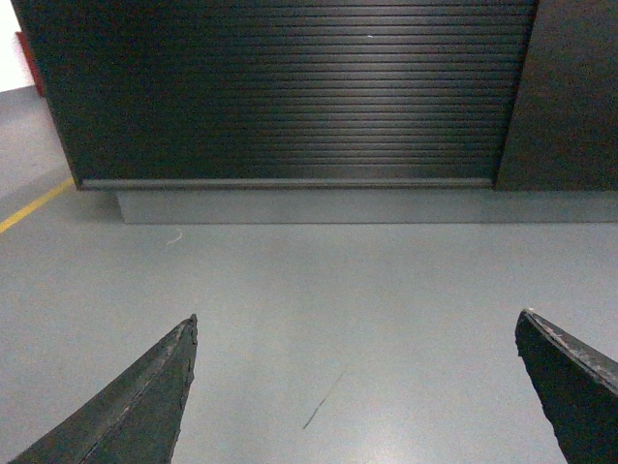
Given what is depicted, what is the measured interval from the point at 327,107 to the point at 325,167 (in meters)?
0.178

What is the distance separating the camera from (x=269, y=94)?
1.103 meters

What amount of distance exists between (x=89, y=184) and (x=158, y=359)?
4.347 ft

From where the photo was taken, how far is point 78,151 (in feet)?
3.878

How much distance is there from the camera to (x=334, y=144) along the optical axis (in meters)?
1.155

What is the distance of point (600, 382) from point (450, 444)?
0.702 meters

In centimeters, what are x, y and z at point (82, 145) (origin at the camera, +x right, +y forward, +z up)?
(-67.4, 117.4, 25.7)

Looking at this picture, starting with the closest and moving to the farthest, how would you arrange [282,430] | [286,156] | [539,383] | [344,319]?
[539,383], [282,430], [344,319], [286,156]

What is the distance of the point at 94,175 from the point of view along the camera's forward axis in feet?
3.998

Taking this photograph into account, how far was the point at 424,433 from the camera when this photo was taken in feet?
2.211

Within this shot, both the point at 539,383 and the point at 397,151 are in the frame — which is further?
the point at 397,151

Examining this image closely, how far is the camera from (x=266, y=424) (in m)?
0.690

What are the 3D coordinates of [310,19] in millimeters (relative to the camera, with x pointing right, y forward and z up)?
(4, 972, 526)

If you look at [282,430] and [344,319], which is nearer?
[282,430]

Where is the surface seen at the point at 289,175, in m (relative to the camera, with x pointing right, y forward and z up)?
(-0.060, 1.203, 0.172)

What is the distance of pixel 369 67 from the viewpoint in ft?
3.474

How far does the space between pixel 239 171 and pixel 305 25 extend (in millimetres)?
445

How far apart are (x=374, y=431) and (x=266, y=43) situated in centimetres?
95.6

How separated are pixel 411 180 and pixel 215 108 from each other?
2.019ft

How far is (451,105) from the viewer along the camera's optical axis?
1109 millimetres

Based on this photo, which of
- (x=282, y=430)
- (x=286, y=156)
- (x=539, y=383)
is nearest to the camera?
(x=539, y=383)

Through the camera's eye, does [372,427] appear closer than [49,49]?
Yes

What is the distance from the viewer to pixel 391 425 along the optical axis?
2.256 ft
